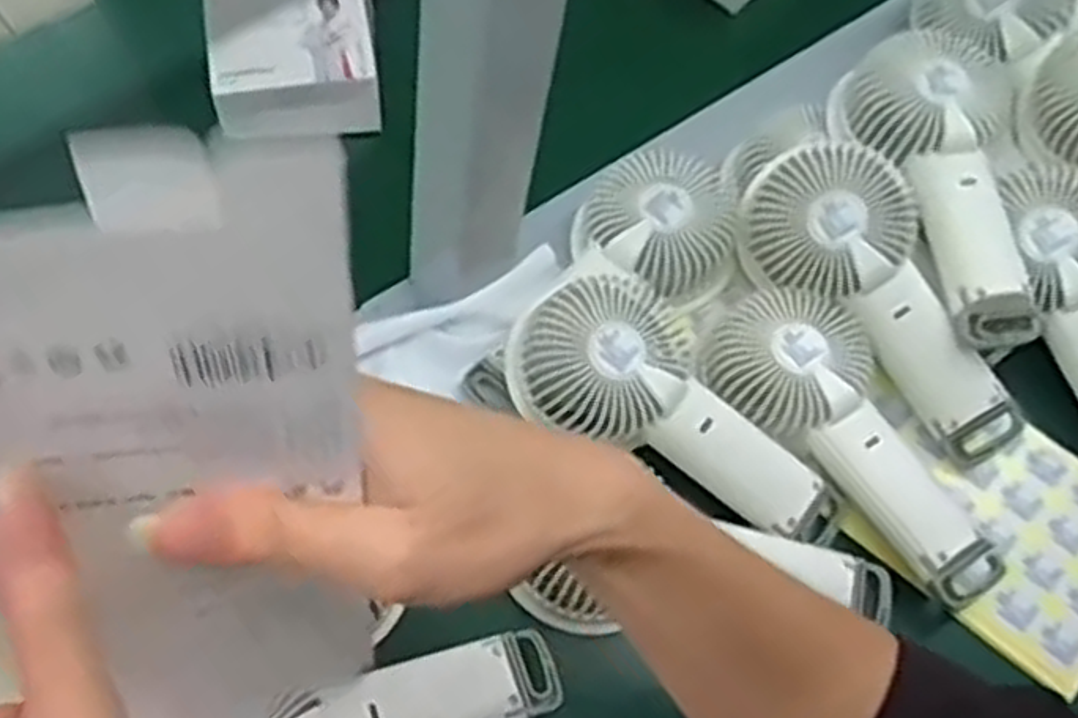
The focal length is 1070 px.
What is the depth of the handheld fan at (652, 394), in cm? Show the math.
Edges: (506, 342), (832, 499)
True size ~ 18.3 cm
Apparent size = sqrt((832 - 506)**2 + (499 - 342)**2) = 362 px
Depth = focal length * true size / apparent size = 1070 * 18.3 / 362 = 54.1 cm
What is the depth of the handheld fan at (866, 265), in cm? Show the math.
Edges: (751, 179), (1021, 426)
True size ~ 19.3 cm
Apparent size = sqrt((1021 - 751)**2 + (426 - 179)**2) = 366 px
Depth = focal length * true size / apparent size = 1070 * 19.3 / 366 = 56.4 cm
